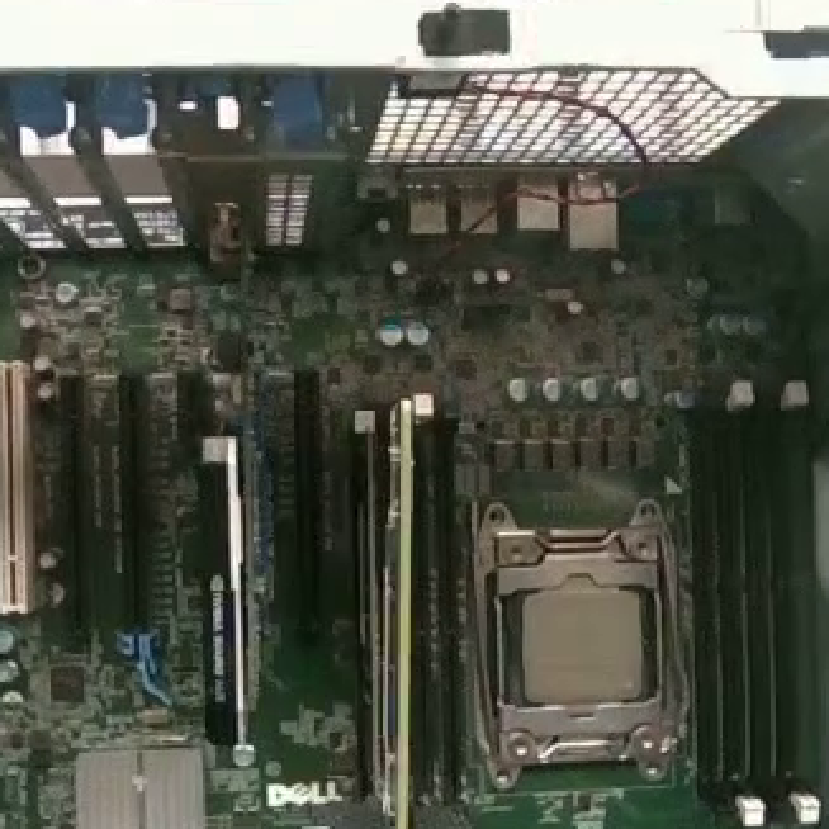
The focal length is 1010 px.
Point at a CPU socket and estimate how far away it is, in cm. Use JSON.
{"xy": [579, 673], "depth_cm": 35.7}
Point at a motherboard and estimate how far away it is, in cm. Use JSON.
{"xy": [343, 515], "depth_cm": 35.9}
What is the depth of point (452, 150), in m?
0.313
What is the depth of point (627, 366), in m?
0.367
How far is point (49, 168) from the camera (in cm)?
26.1
